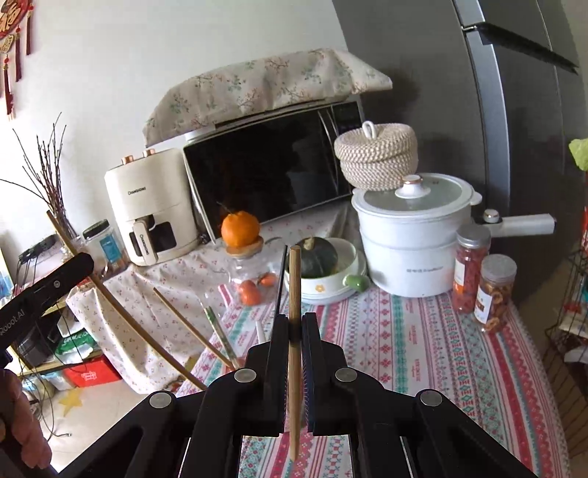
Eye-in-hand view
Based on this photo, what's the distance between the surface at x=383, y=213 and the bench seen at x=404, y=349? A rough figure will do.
Approx. 22 centimeters.
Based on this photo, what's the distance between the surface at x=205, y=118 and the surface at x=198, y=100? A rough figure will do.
Approx. 5 centimeters.
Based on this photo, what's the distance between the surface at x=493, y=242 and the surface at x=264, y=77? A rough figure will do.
Approx. 65 centimeters.
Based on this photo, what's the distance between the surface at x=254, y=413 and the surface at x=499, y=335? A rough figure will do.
Approx. 45 centimeters.
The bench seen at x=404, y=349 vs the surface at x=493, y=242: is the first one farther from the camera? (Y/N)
N.
